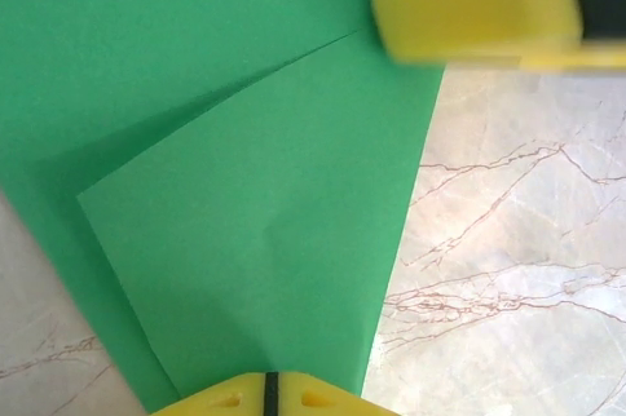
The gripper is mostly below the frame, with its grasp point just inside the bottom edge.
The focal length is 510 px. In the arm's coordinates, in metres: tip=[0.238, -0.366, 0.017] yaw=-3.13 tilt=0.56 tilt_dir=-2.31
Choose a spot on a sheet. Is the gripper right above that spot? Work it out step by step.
Sheet: at (184, 67)
Where the gripper would land: (266, 398)
Offset right in the picture ≈ -0.015 m
Offset up in the picture ≈ 0.059 m
Picture right, in the arm's axes = (cos(yaw), sin(yaw)) = (cos(-3.13), sin(-3.13)) = (-1.000, -0.012)
Picture up, in the arm's axes = (-sin(yaw), cos(yaw)) = (0.012, -1.000)
Move = offset right × picture right + offset up × picture up = -0.015 × (-1.000, -0.012) + 0.059 × (0.012, -1.000) = (0.016, -0.059) m
Target = tip + move = (0.238, -0.366) + (0.016, -0.059) = (0.254, -0.425) m
Distance to move = √(0.016² + (-0.059)²) = 0.061 m
Lined up (within 0.02 m)? 0.061 ≥ 0.02, so no
